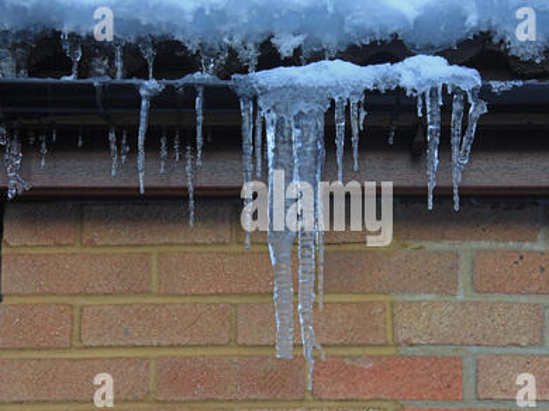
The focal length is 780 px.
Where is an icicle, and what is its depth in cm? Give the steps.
Location: (307, 227)
Endpoints: (307, 114), (310, 387)
Apparent size = √((310 − 307)² + (387 − 114)²) = 273 px
Physical size ≈ 35.5 cm
Depth = focal length × physical size / apparent size = 780 × 35.5 / 273 = 101.4 cm
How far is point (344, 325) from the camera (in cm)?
113.8
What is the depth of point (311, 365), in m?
1.125
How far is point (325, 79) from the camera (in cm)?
93.4
